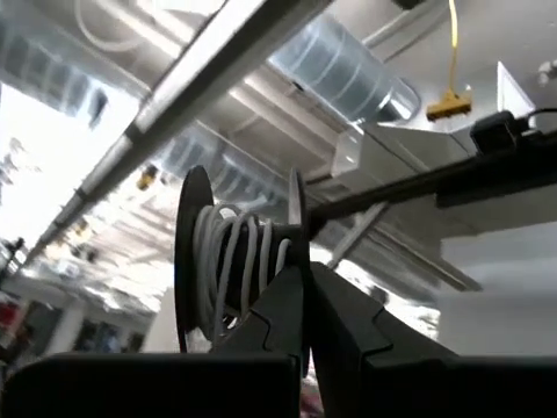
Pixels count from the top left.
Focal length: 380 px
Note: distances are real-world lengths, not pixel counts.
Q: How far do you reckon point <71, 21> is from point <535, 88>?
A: approx 8.7 ft
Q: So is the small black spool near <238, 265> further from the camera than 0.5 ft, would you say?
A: No
